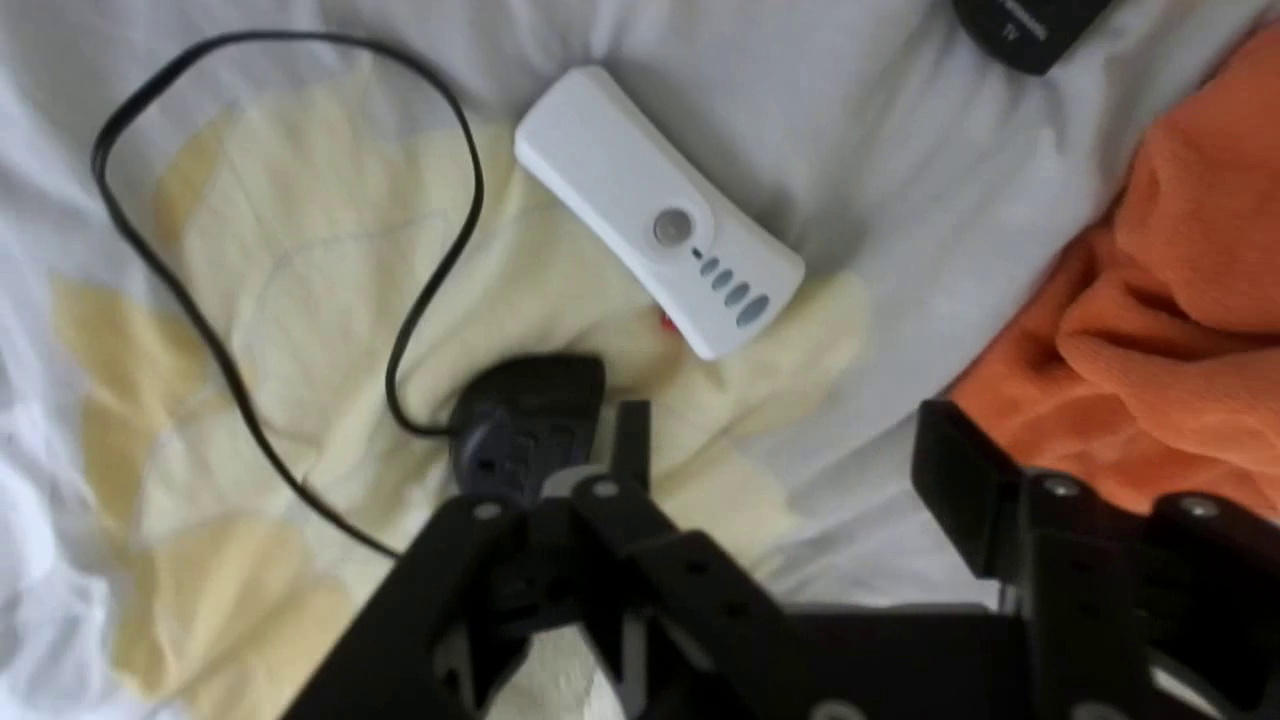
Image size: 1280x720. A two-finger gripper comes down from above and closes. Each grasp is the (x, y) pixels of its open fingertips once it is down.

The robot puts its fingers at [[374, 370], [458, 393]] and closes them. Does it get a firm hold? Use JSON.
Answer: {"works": false, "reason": "slips"}

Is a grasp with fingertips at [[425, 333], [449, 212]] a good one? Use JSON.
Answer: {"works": false, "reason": "too_narrow"}

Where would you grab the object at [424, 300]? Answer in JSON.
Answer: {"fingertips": [[384, 289], [455, 311]]}

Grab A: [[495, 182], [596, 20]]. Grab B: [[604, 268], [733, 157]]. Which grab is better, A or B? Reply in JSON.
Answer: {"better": "B", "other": "slips"}

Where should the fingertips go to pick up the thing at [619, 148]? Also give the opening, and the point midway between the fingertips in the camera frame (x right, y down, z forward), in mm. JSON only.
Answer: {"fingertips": [[604, 269], [720, 151]], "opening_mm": 68, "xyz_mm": [6, -62, 301]}

